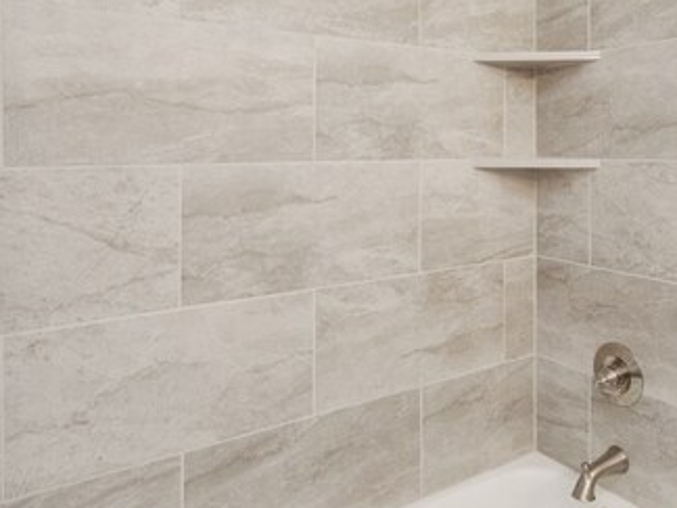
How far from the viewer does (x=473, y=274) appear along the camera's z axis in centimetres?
165

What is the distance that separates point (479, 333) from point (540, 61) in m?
0.71

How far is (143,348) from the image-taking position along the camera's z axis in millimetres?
1301

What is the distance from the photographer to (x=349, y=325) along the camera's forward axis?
1494mm

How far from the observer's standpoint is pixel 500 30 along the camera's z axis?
5.33 ft

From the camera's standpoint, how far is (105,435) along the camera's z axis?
1.29 m

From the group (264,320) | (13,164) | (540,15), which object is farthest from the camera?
(540,15)

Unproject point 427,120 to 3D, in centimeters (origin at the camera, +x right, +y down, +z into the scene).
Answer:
(22, -32, 154)

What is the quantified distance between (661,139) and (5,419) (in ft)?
4.44

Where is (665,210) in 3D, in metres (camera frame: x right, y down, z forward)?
(0.72, -0.09, 1.34)

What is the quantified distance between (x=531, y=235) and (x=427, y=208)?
1.16 ft

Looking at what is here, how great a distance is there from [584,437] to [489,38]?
105cm

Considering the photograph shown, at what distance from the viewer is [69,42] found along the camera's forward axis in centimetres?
120

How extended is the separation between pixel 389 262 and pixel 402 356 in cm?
23

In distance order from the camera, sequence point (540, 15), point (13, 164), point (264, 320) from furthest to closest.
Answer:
point (540, 15) > point (264, 320) > point (13, 164)

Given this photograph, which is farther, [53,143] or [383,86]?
[383,86]

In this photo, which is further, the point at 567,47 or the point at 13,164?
the point at 567,47

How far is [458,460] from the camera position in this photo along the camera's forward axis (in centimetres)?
168

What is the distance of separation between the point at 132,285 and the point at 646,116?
1120 mm

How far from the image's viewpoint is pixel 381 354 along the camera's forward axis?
1539mm

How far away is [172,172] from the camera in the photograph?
1.29m

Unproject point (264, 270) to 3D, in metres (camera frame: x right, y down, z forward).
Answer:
(-0.14, 0.03, 1.38)
